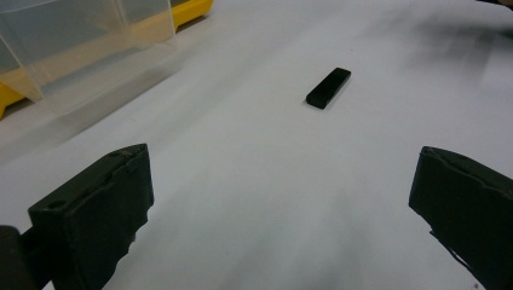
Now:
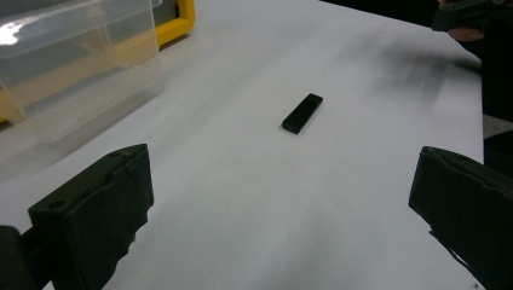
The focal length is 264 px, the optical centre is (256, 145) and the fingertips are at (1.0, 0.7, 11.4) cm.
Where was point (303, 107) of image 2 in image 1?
[329, 81]
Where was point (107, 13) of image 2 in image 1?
out of view
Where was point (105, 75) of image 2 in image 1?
[122, 55]
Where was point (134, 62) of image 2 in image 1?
[150, 41]
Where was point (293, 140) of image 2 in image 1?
[318, 116]
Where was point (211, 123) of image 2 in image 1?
[229, 100]
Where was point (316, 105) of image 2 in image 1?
[343, 79]
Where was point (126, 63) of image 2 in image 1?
[142, 42]
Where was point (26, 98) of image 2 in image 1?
[42, 76]
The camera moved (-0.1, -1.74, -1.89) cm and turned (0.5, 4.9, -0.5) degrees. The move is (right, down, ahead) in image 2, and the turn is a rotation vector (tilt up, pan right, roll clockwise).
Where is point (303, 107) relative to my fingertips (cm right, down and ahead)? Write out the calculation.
In image 1: (329, 81)
Lens distortion: small
With the camera's turn undone = (329, 81) rotated by (-0.5, -4.9, 0.5) degrees = (306, 85)
Disparity in y = 85 - 107 = -22 px
Pixels from centre = 85 - 145 = -60 px
Depth = (focal length * move down - pixels from centre * move ahead) / disparity = (264 * (-1.74) - (-60) * (-1.89)) / (-22) = (-459.36 - 113.4) / (-22) = -572.76 / (-22) = 26.0 cm
Right of the camera = (x - centre x) * depth / focal length = (303 - 256) * 26.0 / 264 = 4.6 cm
Down from the camera = (y - centre y) * depth / focal length = (107 - 145) * 26.0 / 264 = -3.7 cm
From the fingertips = (right, down, depth) - fingertips = (4.6, -3.7, 26.0) - (1.0, 0.7, 11.4) = (3.6, -4.4, 14.6) cm
If I closed now, would that point be between the fingertips? no
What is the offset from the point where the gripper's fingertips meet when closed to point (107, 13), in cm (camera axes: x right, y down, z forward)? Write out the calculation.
In image 1: out of view, so can't triangulate
Depth ~ 17.0 cm
Right of the camera ~ -9.8 cm
Down from the camera ~ -8.6 cm
From the fingertips = (right, down, depth) - fingertips = (-9.8, -8.6, 17.0) - (1.0, 0.7, 11.4) = (-10.8, -9.3, 5.6) cm
If I closed now, would that point be between the fingertips? no
